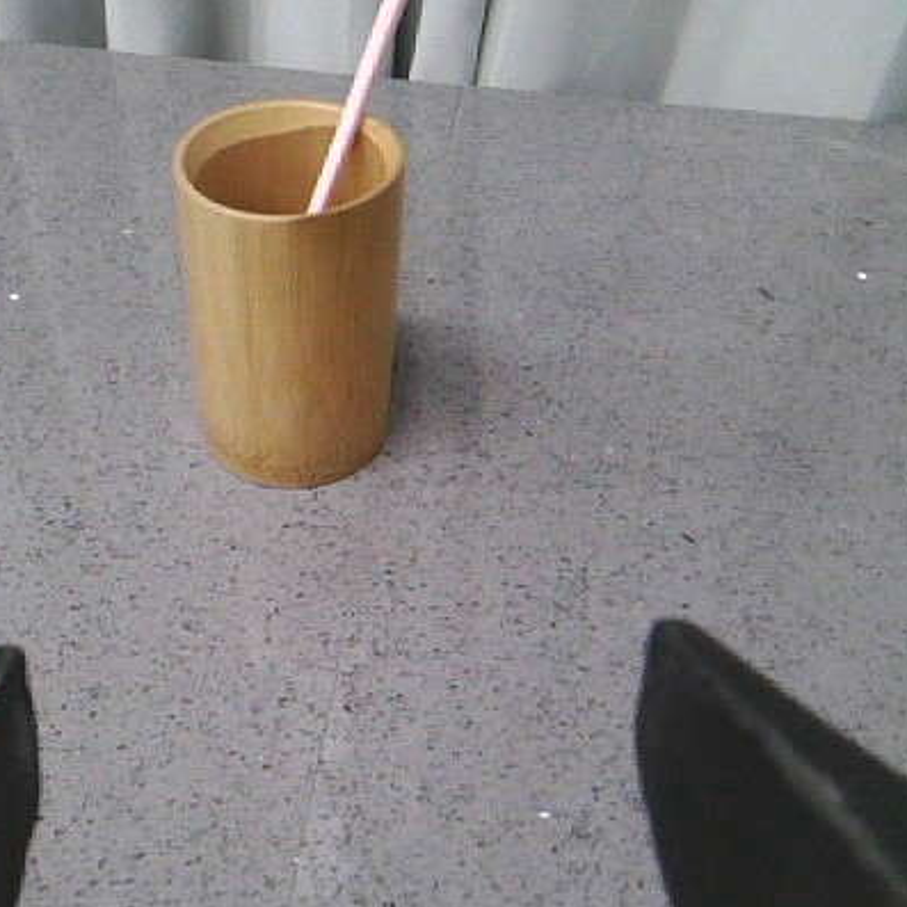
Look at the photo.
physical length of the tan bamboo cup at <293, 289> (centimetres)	14.6
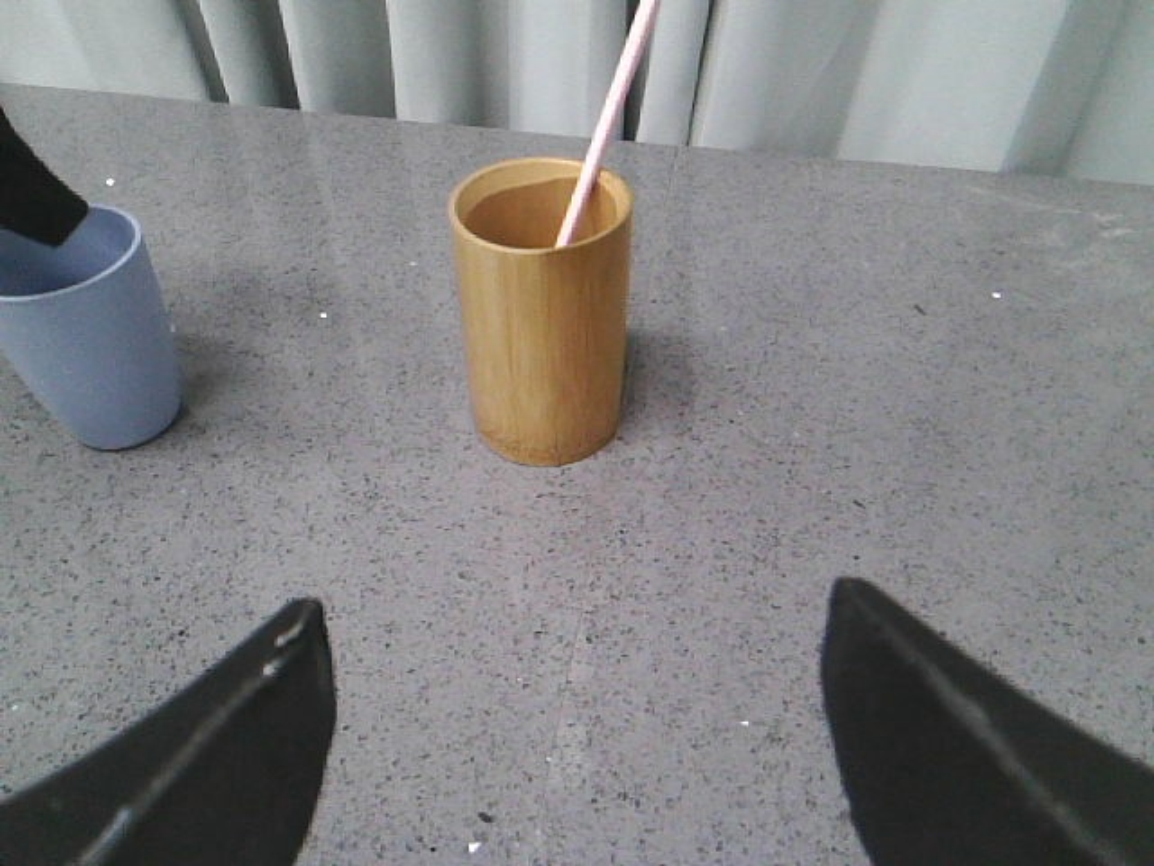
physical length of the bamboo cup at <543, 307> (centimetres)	14.6
